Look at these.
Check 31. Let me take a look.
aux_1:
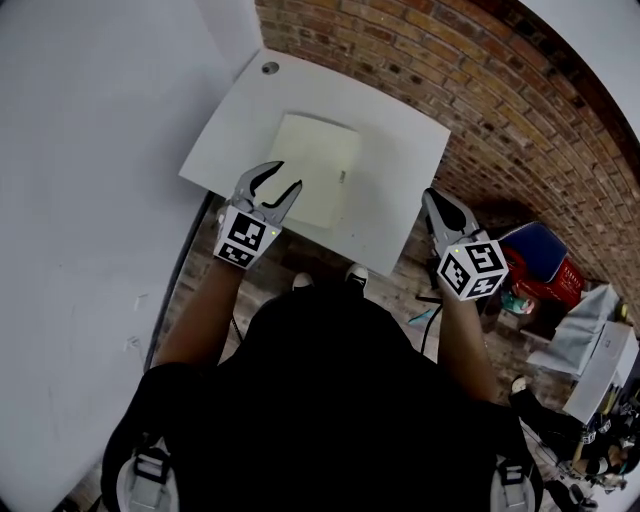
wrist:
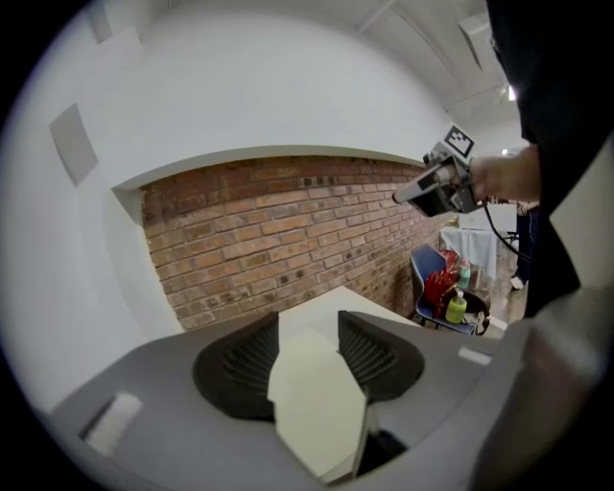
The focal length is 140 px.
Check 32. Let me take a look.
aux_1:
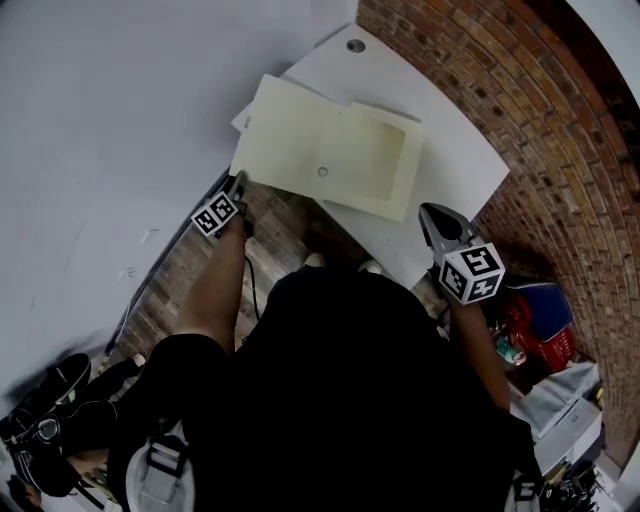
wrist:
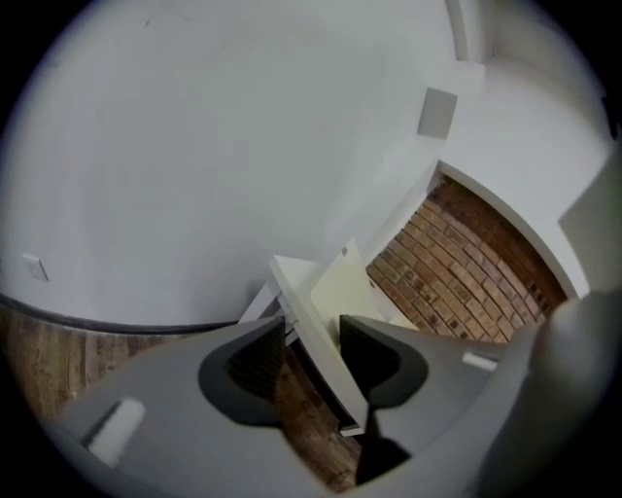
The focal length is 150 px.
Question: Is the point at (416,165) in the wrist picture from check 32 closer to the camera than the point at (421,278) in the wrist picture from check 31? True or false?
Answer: true

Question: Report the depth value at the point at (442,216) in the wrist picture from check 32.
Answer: about 582 mm

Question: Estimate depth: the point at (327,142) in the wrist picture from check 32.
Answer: about 358 mm

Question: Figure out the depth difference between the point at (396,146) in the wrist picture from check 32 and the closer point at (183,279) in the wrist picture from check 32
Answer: about 90 mm

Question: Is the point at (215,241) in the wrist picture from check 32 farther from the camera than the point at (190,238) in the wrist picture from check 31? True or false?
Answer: false

